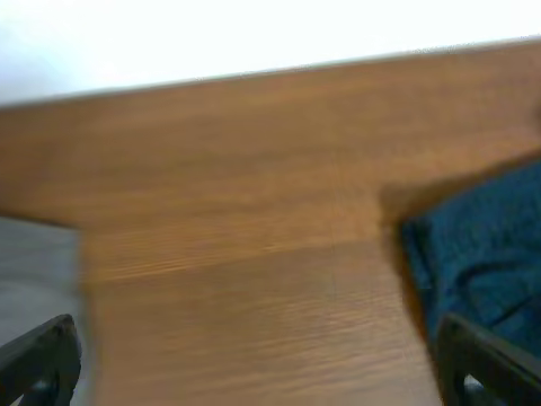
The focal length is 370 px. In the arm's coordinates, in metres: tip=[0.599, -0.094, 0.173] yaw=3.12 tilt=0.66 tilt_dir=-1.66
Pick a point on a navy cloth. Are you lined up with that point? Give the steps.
Navy cloth: at (512, 248)
Where the gripper would land if lowered vertically: (245, 298)
Gap right in the picture ~ 0.209 m
Gap up in the picture ~ 0.040 m
Picture right, in the arm's axes = (cos(yaw), sin(yaw)) = (cos(3.12), sin(3.12)) = (-1.000, 0.022)
Picture up, in the arm's axes = (-sin(yaw), cos(yaw)) = (-0.022, -1.000)
Move = gap right * picture right + gap up * picture up = 0.209 * (-1.000, 0.022) + 0.040 * (-0.022, -1.000) = (-0.210, -0.035) m
New position = tip + move = (0.599, -0.094) + (-0.210, -0.035) = (0.389, -0.129) m
Length of the move = sqrt((-0.210)**2 + (-0.035)**2) = 0.213 m
Lined up (within 0.02 m)? 0.213 >= 0.02, so no
